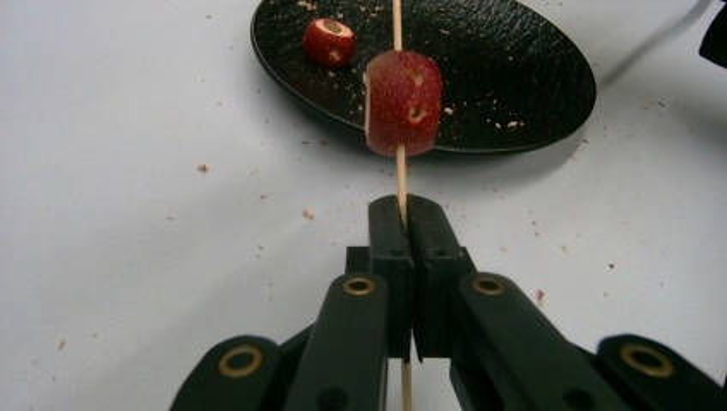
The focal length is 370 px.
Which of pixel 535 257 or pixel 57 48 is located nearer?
pixel 535 257

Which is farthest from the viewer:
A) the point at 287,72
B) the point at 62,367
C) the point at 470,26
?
the point at 470,26

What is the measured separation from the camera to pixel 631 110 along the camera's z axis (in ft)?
0.814

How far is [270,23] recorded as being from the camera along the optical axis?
21.9 centimetres

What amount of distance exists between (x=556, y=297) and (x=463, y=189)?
6.3 cm

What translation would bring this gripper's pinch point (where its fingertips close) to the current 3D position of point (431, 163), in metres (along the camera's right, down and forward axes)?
(0.025, -0.029, 0.078)

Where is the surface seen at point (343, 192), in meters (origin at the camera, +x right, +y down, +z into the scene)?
(-0.009, -0.006, 0.172)

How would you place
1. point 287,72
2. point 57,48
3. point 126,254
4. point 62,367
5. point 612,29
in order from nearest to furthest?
point 62,367 → point 126,254 → point 287,72 → point 57,48 → point 612,29

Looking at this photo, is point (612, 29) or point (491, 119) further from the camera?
point (612, 29)

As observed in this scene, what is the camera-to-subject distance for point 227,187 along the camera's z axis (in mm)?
166

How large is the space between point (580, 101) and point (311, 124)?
15.1 centimetres

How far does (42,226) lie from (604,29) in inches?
16.40

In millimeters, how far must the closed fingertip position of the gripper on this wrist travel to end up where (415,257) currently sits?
31

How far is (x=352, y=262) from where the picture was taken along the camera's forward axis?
0.085 m

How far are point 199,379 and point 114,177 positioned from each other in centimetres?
14.3

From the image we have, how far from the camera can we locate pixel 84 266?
0.443 feet

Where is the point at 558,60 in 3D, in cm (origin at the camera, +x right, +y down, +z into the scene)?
(12.6, -9.5, 24.1)

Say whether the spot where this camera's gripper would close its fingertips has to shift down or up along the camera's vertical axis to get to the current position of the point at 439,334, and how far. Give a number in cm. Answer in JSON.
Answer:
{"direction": "down", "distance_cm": 1.9}

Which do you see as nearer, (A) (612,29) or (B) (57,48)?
(B) (57,48)

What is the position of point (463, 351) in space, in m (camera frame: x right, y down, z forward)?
(0.019, 0.028, 0.071)

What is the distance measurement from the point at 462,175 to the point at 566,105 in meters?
0.078

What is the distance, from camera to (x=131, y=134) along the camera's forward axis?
0.178 m

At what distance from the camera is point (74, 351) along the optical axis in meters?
0.117

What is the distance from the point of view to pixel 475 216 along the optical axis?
173 mm

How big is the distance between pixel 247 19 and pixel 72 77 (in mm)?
114

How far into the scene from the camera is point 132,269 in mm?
136

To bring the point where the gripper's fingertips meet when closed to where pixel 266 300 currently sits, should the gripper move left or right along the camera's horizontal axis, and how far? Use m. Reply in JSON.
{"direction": "left", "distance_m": 0.045}
